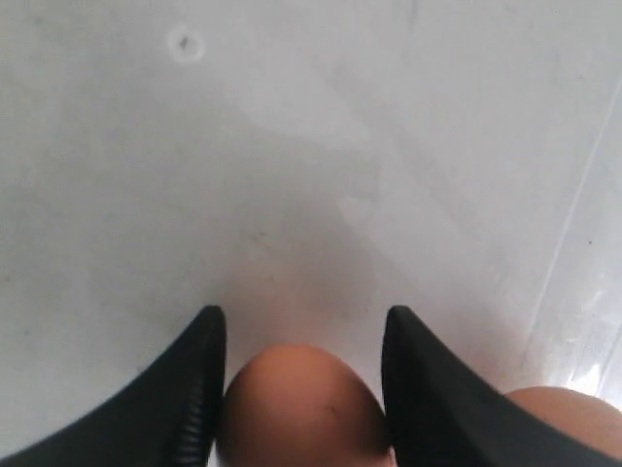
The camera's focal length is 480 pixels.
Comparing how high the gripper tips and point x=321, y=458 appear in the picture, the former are higher.
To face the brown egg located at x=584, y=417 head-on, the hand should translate 76 mm to the right and 26 mm down.
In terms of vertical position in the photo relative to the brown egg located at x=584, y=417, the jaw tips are further up.
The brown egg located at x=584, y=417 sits 132 mm from the camera.
